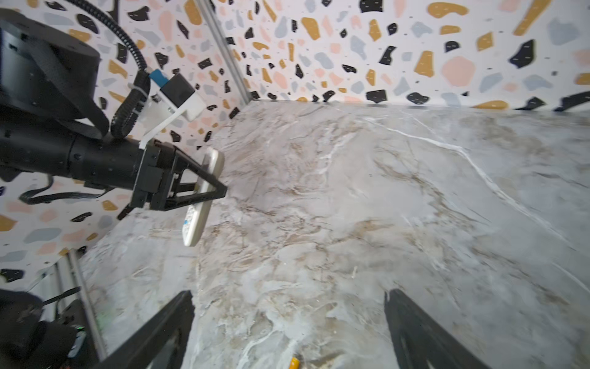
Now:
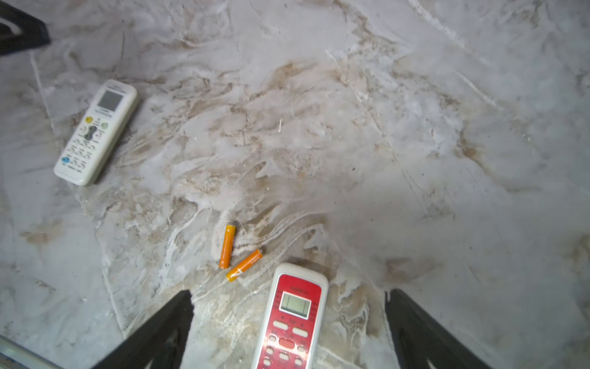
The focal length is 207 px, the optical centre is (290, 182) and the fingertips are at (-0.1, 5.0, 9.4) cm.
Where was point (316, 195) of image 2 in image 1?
[382, 358]
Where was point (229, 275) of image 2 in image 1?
out of view
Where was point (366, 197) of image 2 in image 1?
out of view
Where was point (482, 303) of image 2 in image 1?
out of view
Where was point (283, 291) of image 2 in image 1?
out of view
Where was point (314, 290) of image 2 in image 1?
out of view
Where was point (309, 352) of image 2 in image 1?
out of view
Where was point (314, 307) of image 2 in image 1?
out of view
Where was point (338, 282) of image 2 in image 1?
out of view
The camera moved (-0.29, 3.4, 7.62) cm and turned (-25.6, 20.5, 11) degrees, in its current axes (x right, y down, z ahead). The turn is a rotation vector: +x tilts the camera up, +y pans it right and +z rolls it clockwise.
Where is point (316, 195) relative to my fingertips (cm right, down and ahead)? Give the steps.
In image 1: (382, 358)
Lens distortion: small, but non-square pixels can throw off triangulation
Depth by eye ≈ 23.3 cm
Right of the camera ≈ 3.0 cm
Down from the camera ≈ 1.3 cm
From the fingertips = (right, down, depth) - fingertips = (3.0, 1.3, 23.3) - (-0.1, 5.0, 9.4) = (3.1, -3.7, 13.9) cm
Is that point where the fingertips would close? no
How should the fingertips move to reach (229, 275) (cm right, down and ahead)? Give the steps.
In image 1: out of view, so can't triangulate
Depth by eye ≈ 21.3 cm
Right of the camera ≈ -6.2 cm
Down from the camera ≈ 8.9 cm
From the fingertips = (right, down, depth) - fingertips = (-6.2, 8.9, 21.3) - (-0.1, 5.0, 9.4) = (-6.1, 3.9, 11.9) cm
Is that point where the fingertips would close? no
